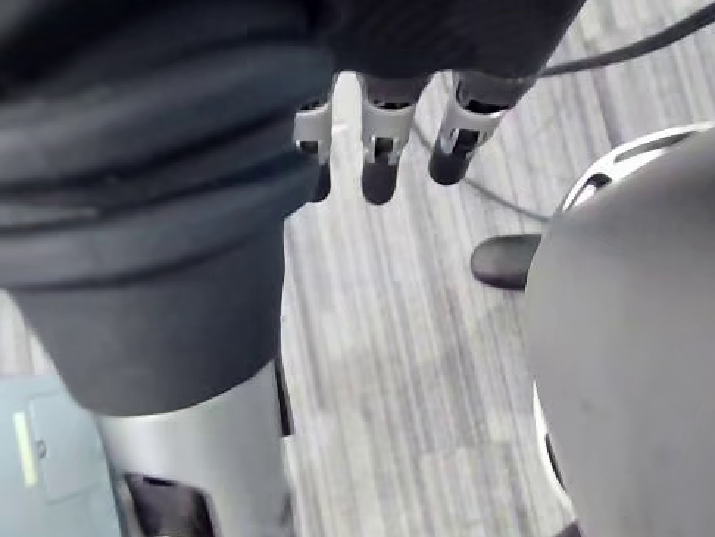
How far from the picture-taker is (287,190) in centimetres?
6.0

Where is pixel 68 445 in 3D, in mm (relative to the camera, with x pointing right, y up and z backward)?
(-408, -249, -599)

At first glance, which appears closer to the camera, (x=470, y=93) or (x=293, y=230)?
(x=470, y=93)

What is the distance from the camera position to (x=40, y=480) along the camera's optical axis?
546 millimetres

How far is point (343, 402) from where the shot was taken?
24.06 inches

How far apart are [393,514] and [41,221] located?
0.631m

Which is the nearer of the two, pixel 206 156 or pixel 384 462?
pixel 206 156

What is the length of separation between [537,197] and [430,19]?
545mm

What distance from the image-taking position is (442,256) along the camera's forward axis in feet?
1.955

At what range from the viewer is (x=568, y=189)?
0.561 m

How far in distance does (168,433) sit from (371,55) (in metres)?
0.067

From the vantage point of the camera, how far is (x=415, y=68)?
0.272 feet

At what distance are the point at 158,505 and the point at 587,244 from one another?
0.177m

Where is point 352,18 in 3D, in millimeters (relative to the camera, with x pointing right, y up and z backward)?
(-1, 35, -63)

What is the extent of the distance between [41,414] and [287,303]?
36.4 centimetres

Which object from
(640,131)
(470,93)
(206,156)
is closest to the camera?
(206,156)

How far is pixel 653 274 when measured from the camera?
0.142m

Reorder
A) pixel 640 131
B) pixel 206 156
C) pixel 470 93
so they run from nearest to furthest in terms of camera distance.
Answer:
pixel 206 156, pixel 470 93, pixel 640 131

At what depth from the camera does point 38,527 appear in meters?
0.527

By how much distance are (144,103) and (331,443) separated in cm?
62.2

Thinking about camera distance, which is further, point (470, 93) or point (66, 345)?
point (470, 93)

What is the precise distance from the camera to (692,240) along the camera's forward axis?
132 millimetres

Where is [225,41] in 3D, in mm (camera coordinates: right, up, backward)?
(-14, 25, -48)
